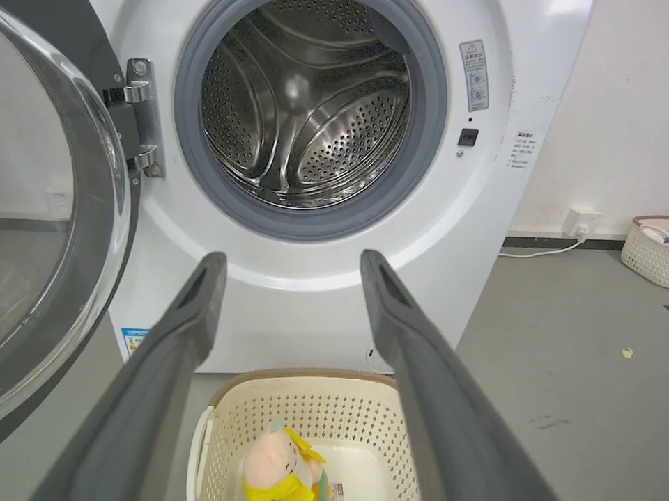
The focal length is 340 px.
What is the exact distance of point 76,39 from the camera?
0.260 meters

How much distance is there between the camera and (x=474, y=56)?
1.318 ft

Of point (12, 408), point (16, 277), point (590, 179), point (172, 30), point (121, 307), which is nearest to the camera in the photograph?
point (12, 408)

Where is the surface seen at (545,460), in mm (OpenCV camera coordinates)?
(352, 354, 597)

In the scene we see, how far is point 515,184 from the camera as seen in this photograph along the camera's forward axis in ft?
1.568

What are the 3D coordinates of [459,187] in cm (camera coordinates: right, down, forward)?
(17.2, -8.8, 49.1)

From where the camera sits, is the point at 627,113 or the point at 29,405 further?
the point at 627,113

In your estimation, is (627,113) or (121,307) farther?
(627,113)

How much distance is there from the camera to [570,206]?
1.168 m

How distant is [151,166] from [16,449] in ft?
1.653

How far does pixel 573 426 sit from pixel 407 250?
490 mm

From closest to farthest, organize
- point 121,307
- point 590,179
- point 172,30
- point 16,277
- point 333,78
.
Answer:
point 16,277
point 172,30
point 121,307
point 333,78
point 590,179

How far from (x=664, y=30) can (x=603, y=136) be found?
0.960ft

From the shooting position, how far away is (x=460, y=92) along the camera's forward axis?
423mm

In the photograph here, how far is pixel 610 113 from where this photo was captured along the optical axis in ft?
3.323

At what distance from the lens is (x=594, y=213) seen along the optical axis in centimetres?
116.3

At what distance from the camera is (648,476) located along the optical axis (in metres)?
0.596

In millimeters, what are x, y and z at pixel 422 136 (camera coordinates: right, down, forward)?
(111, -147, 447)

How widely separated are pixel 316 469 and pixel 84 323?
344 mm

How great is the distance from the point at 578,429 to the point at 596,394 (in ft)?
0.396

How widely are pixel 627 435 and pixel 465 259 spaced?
495 mm

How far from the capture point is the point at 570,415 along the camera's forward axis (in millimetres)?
684

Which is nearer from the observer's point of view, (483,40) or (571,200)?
(483,40)
